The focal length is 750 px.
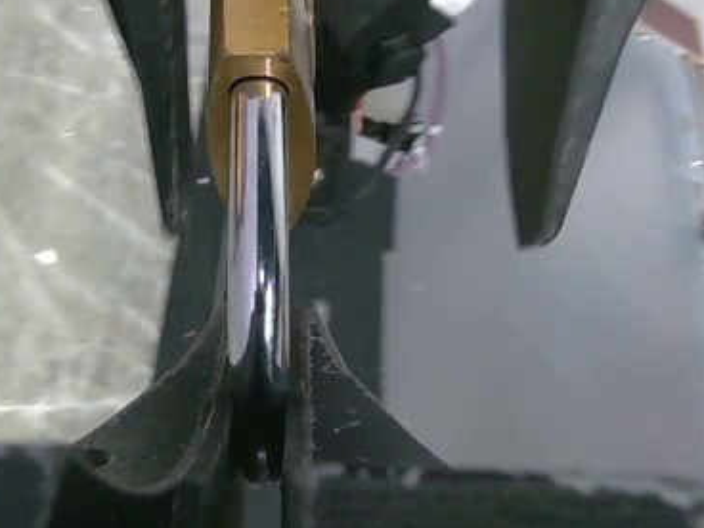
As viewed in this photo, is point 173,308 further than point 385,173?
No

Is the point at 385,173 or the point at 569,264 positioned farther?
the point at 569,264

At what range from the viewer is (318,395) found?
98mm

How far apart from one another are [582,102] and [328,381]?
0.247ft

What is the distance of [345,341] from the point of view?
50.2 centimetres

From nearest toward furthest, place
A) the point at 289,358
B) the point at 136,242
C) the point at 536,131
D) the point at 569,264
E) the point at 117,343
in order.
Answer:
the point at 289,358, the point at 536,131, the point at 117,343, the point at 136,242, the point at 569,264

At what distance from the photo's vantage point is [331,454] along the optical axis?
0.260 ft

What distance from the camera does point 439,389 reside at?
0.530 metres

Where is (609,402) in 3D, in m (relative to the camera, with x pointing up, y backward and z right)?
(-0.111, -0.618, 0.206)

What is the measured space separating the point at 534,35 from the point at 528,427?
1.473 feet

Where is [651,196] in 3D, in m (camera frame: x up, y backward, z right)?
(0.069, -0.764, 0.299)

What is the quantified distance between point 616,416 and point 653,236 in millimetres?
208

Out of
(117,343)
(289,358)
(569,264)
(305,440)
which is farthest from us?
(569,264)

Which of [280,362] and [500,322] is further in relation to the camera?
[500,322]

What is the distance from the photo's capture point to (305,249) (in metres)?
0.510

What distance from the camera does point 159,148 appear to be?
0.435ft

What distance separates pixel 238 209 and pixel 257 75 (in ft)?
0.057

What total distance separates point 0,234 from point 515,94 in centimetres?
33.8

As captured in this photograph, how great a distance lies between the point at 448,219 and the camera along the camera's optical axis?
59.5cm

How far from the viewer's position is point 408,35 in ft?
1.502

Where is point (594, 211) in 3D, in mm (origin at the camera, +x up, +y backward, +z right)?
(49, -703, 223)

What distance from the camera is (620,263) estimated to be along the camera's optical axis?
27.40 inches

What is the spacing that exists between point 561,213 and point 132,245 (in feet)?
1.133
